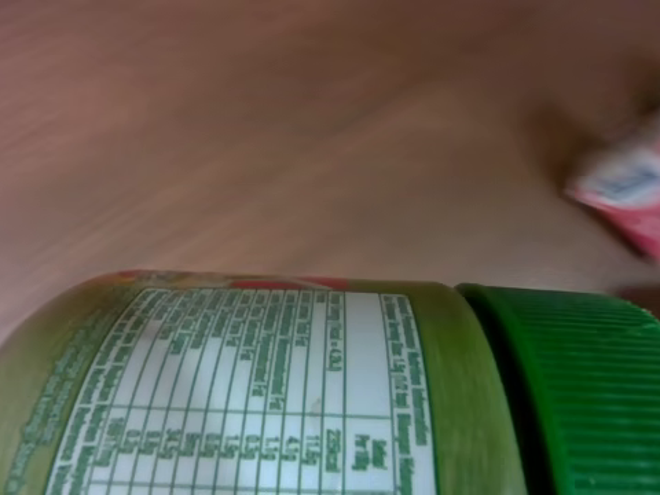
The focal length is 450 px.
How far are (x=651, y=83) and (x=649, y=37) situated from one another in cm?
2.8

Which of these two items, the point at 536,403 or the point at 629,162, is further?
the point at 629,162

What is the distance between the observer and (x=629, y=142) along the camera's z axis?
8.63 inches

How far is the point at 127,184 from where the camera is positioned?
0.203m

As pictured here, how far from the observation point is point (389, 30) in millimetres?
233

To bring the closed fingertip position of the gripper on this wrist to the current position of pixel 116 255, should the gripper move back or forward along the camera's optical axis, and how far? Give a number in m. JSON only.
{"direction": "forward", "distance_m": 0.105}

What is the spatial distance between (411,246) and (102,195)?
0.490ft

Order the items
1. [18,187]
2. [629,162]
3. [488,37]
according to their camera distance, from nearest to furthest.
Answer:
[18,187] → [629,162] → [488,37]

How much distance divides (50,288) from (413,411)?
19.0cm

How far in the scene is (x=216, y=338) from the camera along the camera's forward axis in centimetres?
6.7

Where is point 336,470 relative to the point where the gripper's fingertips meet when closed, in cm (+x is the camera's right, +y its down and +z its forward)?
(0.1, -0.8, -4.1)

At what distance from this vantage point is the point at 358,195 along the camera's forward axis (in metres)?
0.224

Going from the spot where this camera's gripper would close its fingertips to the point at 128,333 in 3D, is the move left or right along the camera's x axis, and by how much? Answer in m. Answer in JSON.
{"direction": "left", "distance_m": 0.030}

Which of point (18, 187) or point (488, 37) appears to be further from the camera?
point (488, 37)

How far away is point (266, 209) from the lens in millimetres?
215

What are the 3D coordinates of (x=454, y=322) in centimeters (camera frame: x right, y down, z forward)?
(2.1, 1.2, 7.3)

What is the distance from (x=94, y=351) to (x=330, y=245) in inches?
6.33

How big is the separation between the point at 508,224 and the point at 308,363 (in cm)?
20.4

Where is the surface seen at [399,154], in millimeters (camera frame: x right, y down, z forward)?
(36, -48, 230)

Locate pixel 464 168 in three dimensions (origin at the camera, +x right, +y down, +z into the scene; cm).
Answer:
(7.1, -4.2, 23.7)

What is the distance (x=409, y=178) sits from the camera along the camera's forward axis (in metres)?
0.230

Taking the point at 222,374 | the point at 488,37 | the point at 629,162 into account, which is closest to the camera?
the point at 222,374

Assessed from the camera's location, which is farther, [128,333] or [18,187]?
[18,187]

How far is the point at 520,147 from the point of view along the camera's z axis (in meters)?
0.244

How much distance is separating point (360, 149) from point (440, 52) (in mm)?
71

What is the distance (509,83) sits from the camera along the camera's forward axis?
246 mm

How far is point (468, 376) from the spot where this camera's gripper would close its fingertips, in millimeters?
40
